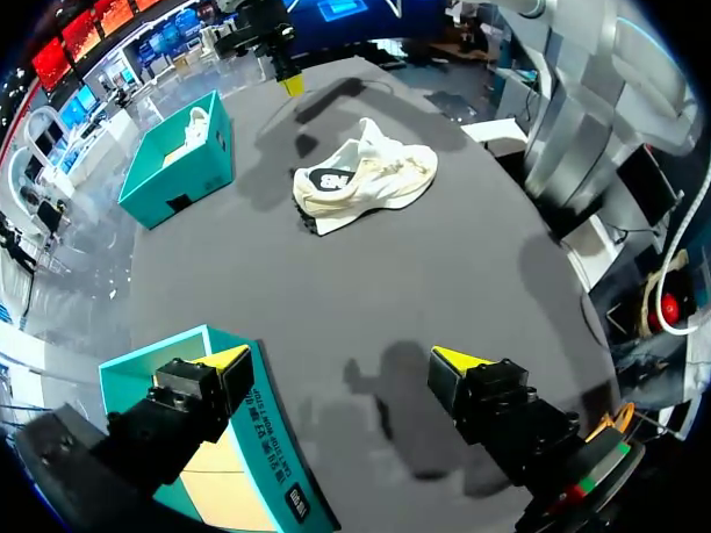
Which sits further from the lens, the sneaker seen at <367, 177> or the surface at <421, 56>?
surface at <421, 56>
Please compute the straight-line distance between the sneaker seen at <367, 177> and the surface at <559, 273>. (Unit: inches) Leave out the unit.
16.4
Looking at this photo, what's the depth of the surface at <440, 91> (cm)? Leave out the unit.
199.4
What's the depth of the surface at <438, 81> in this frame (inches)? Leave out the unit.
82.6
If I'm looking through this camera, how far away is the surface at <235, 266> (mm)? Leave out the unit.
434
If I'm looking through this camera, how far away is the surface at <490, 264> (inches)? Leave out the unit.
15.3
